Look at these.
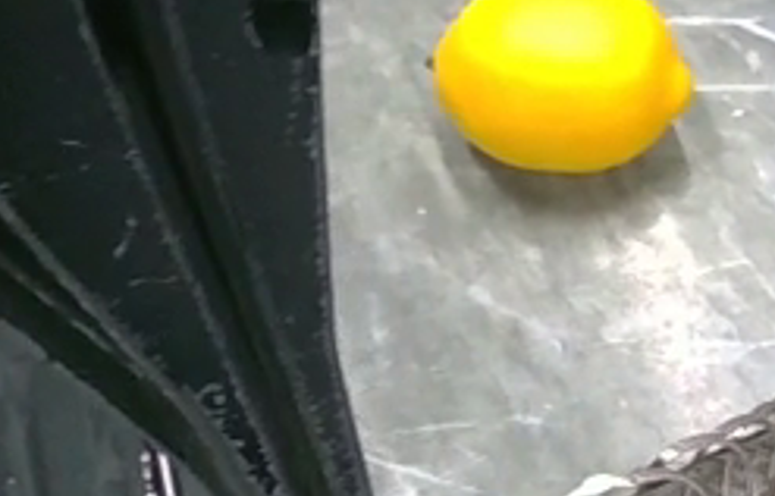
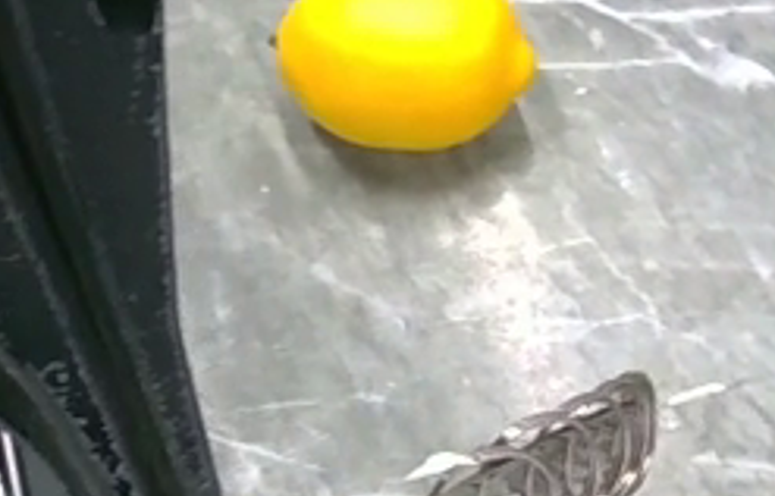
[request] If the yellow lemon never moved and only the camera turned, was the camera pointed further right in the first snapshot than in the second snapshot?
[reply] no
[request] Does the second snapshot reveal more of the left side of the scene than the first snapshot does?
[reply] no
